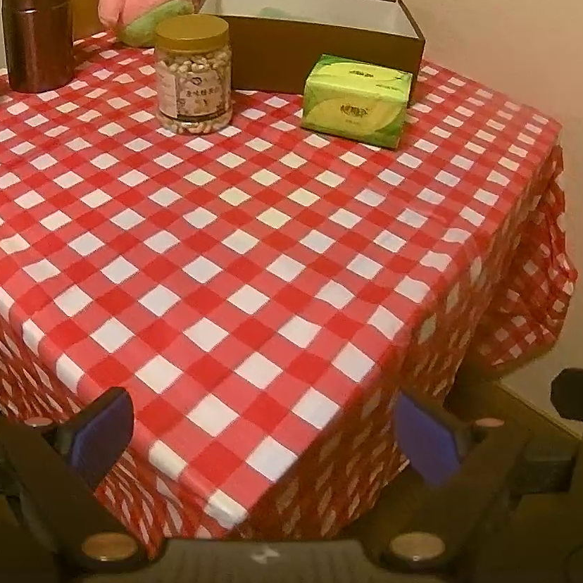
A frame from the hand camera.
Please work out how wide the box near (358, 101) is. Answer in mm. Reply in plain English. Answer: It's about 133 mm across.
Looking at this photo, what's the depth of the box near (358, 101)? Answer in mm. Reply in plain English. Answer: The camera is 637 mm from the box near (358, 101).
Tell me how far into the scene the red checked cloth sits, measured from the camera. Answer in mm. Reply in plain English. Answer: About 489 mm from the camera.
